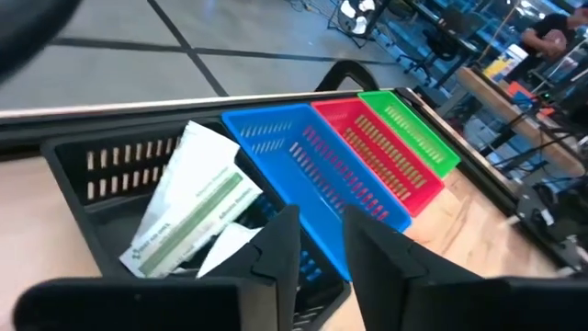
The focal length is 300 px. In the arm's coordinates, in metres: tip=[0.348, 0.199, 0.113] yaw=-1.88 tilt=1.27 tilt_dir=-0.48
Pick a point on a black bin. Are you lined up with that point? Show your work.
Black bin: at (107, 164)
Spot straight below the gripper: below the image
Gap right in the image ≈ -0.098 m
Gap up in the image ≈ 0.067 m
Image right, in the arm's axes = (cos(yaw), sin(yaw)) = (cos(-1.88), sin(-1.88)) = (-0.304, -0.953)
Image up, in the arm's axes = (-sin(yaw), cos(yaw)) = (0.953, -0.304)
Move = gap right × image right + gap up × image up = -0.098 × (-0.304, -0.953) + 0.067 × (0.953, -0.304) = (0.094, 0.073) m
New position = tip + move = (0.348, 0.199) + (0.094, 0.073) = (0.442, 0.272) m
Distance to move = √(0.094² + 0.073²) = 0.119 m
Lined up (within 0.02 m)? 0.119 ≥ 0.02, so no
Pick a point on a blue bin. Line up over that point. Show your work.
Blue bin: at (317, 174)
Spot straight below the gripper: below the image
Gap right in the image ≈ 0.065 m
Gap up in the image ≈ 0.162 m
Image right, in the arm's axes = (cos(yaw), sin(yaw)) = (cos(-1.88), sin(-1.88)) = (-0.304, -0.953)
Image up, in the arm's axes = (-sin(yaw), cos(yaw)) = (0.953, -0.304)
Move = gap right × image right + gap up × image up = 0.065 × (-0.304, -0.953) + 0.162 × (0.953, -0.304) = (0.135, -0.111) m
New position = tip + move = (0.348, 0.199) + (0.135, -0.111) = (0.483, 0.088) m
Distance to move = √(0.135² + (-0.111)²) = 0.175 m
Lined up before the move (within 0.02 m)? 0.175 ≥ 0.02, so no
